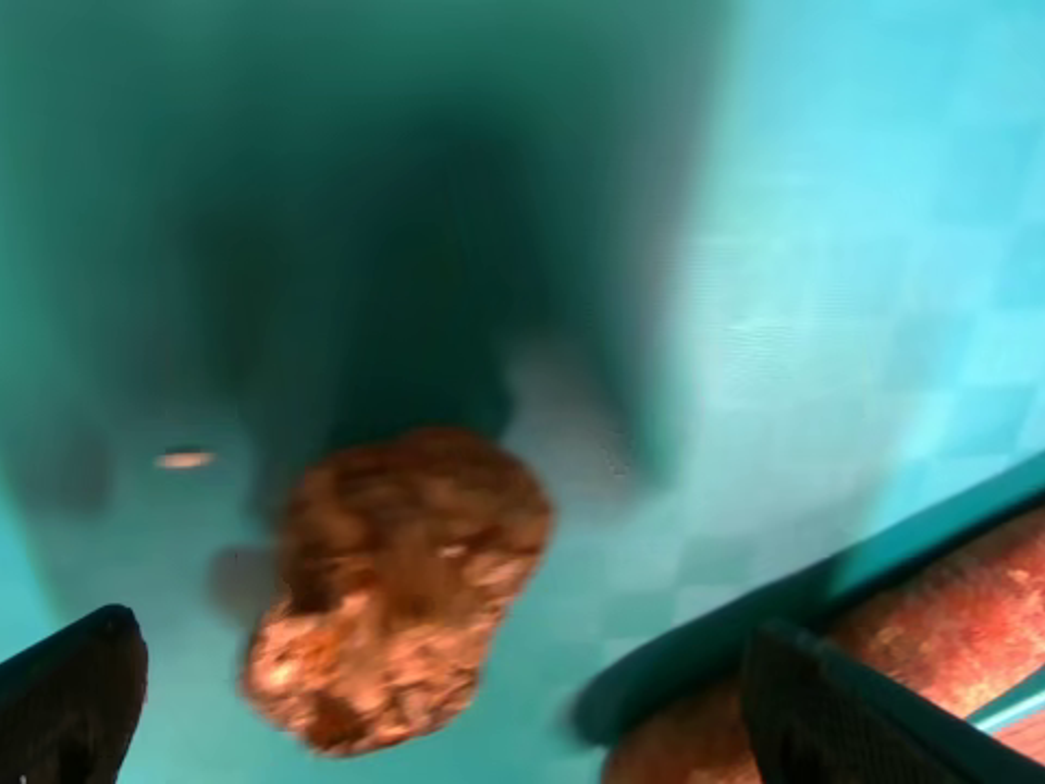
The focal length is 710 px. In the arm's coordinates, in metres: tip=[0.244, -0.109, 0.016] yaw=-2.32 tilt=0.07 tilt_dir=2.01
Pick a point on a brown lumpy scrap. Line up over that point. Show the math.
Brown lumpy scrap: pixel (416, 521)
Going straight down, the gripper lands at: (440, 638)
Gap right in the picture ≈ -0.004 m
Gap up in the picture ≈ 0.016 m
Picture right, in the arm's axes = (cos(yaw), sin(yaw)) = (cos(-2.32), sin(-2.32)) = (-0.681, -0.732)
Picture up, in the arm's axes = (-sin(yaw), cos(yaw)) = (0.732, -0.681)
Move = gap right × picture right + gap up × picture up = -0.004 × (-0.681, -0.732) + 0.016 × (0.732, -0.681) = (0.014, -0.008) m
Target = tip + move = (0.244, -0.109) + (0.014, -0.008) = (0.258, -0.117) m
Length of the move = √(0.014² + (-0.008)²) = 0.016 m
Lined up before moving (within 0.02 m)? 0.016 < 0.02, so yes
